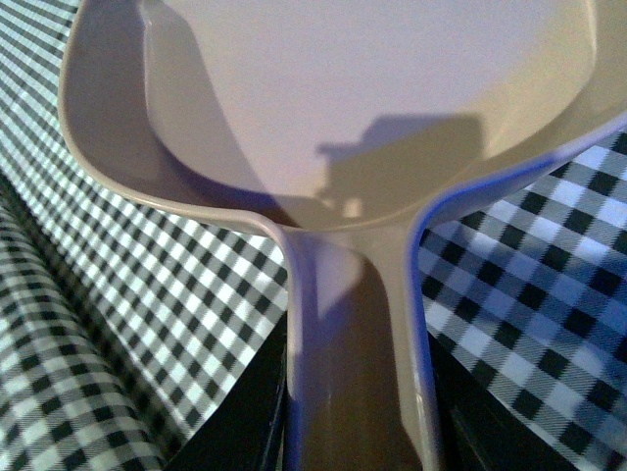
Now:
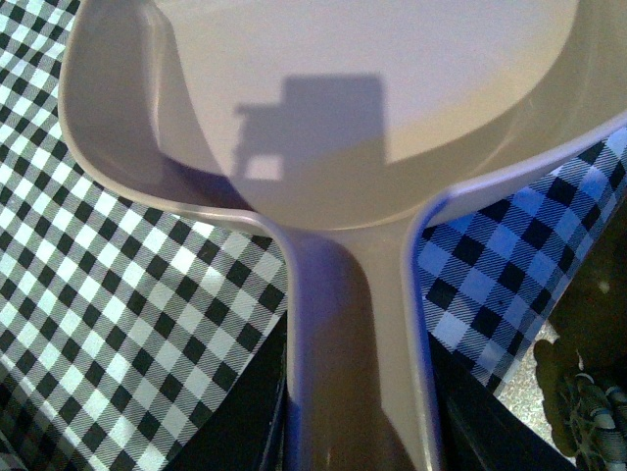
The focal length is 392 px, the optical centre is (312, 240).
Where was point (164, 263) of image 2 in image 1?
hidden
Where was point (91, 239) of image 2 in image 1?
[229, 295]
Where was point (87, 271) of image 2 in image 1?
[226, 322]
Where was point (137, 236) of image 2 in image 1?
[267, 295]
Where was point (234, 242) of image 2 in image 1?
hidden
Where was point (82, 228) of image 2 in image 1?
[222, 285]
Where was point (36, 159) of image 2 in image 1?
[187, 227]
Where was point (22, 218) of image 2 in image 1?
[175, 275]
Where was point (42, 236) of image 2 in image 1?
[190, 291]
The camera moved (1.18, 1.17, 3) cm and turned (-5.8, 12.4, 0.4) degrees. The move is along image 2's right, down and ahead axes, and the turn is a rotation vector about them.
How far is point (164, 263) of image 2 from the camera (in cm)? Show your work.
In image 1: hidden, so can't triangulate
Depth by eye ≈ 19.2 cm
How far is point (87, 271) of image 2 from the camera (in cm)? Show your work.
In image 1: (226, 322)
Lens distortion: small
Corrected for the turn = (226, 322) rotated by (5.8, -12.4, -0.4) degrees = (134, 287)
Parallax in x = 134 − 87 = 47 px
Pixels from centre = 134 − 312 = -178 px
Depth = (focal length × move right − pixels from centre × move ahead) / parallax = (392 × 1.18 − (-178) × 3) / 47 = (462.56 − (-534)) / 47 = 996.56 / 47 = 21.2 cm
